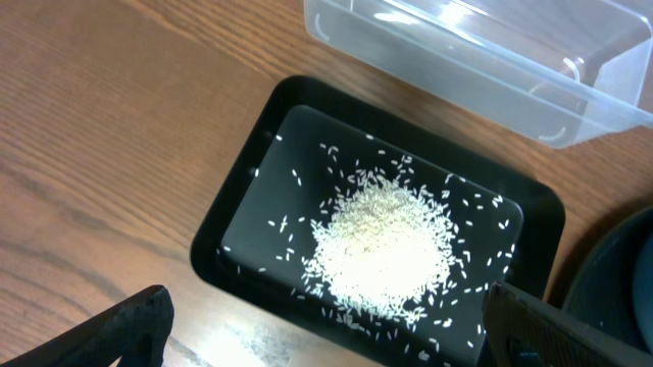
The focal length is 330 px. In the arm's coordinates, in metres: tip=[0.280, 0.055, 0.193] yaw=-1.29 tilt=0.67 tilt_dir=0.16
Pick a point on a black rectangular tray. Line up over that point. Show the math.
Black rectangular tray: at (311, 113)
Going straight down, the gripper lands at: (305, 270)
Offset right in the picture ≈ 0.002 m
Offset up in the picture ≈ 0.145 m
Picture right, in the arm's axes = (cos(yaw), sin(yaw)) = (cos(-1.29), sin(-1.29)) = (0.277, -0.961)
Picture up, in the arm's axes = (-sin(yaw), cos(yaw)) = (0.961, 0.277)
Move = offset right · picture right + offset up · picture up = 0.002 · (0.277, -0.961) + 0.145 · (0.961, 0.277) = (0.140, 0.038) m
Target = tip + move = (0.280, 0.055) + (0.140, 0.038) = (0.420, 0.093) m
Length of the move = √(0.140² + 0.038²) = 0.145 m
Lined up already (within 0.02 m)? 0.145 ≥ 0.02, so no
